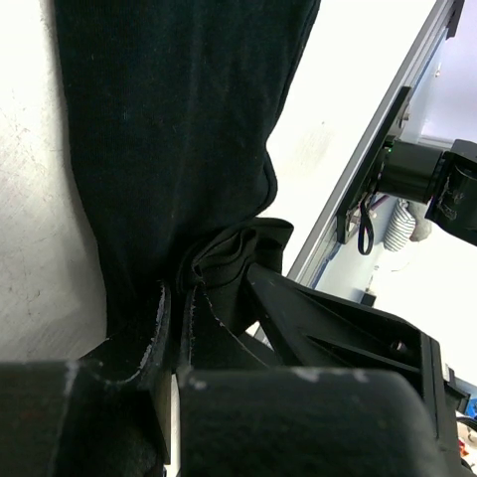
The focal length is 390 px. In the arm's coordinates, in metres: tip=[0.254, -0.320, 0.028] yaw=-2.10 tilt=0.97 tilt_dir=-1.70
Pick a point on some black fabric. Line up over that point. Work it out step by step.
Black fabric: at (177, 84)
Going straight down, the gripper lands at: (159, 276)
Offset right in the image ~ 0.015 m
Offset up in the image ~ 0.070 m
Image right, in the arm's axes = (cos(yaw), sin(yaw)) = (cos(-2.10), sin(-2.10)) = (-0.505, -0.863)
Image up, in the arm's axes = (-sin(yaw), cos(yaw)) = (0.863, -0.505)
Move = offset right * image right + offset up * image up = 0.015 * (-0.505, -0.863) + 0.070 * (0.863, -0.505) = (0.053, -0.048) m
Goal = tip + move = (0.254, -0.320) + (0.053, -0.048) = (0.307, -0.368) m
Distance to move = sqrt(0.053**2 + (-0.048)**2) = 0.072 m
Already lined up (within 0.02 m)? 0.072 >= 0.02, so no
